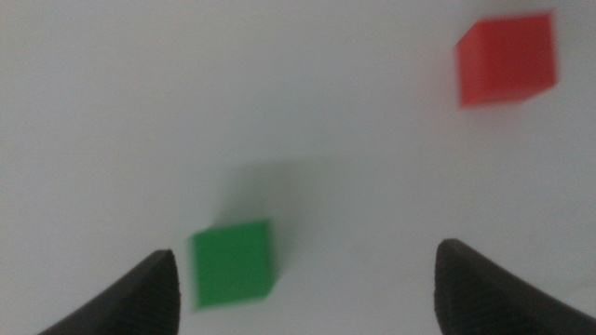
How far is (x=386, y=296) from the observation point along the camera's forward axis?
324 millimetres

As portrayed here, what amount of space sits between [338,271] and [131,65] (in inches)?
9.46

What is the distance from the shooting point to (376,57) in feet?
1.12

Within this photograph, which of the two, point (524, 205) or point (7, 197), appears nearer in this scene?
point (524, 205)

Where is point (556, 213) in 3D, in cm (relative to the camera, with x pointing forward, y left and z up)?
(32.1, -19.2, -3.3)

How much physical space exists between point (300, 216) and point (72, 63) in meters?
0.23

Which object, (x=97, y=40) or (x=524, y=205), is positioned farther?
(x=97, y=40)

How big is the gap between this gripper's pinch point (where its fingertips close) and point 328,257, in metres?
0.21

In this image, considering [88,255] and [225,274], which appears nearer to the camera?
[225,274]

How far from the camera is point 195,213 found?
1.120 ft

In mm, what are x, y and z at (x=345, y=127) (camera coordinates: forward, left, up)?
(338, -35, 34)

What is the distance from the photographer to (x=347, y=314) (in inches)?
12.80

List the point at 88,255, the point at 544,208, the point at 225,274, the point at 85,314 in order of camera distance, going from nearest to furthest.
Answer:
the point at 85,314 → the point at 225,274 → the point at 544,208 → the point at 88,255

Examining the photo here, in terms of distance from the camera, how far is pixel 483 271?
3.73 inches

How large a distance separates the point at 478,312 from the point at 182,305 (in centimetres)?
28.6

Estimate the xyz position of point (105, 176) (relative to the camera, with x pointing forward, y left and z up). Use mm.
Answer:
(350, 163, -5)

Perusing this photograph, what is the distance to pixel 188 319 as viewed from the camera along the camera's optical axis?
0.33 meters

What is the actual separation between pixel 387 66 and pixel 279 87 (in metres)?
0.09

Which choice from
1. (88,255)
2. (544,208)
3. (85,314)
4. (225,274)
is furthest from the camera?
(88,255)

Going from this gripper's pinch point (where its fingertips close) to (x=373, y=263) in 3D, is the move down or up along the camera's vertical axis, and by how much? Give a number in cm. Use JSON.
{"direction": "down", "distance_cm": 4.4}

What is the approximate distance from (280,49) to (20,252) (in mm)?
272

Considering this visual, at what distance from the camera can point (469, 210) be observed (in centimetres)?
32.7

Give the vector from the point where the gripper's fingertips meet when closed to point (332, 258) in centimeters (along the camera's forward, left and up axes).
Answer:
(21.0, -2.0, -4.1)

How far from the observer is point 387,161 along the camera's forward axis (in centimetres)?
33.4

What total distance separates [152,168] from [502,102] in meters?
0.28

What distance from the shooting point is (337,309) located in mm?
326

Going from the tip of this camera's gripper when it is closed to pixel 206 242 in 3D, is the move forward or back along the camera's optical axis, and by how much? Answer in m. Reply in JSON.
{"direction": "forward", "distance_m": 0.167}
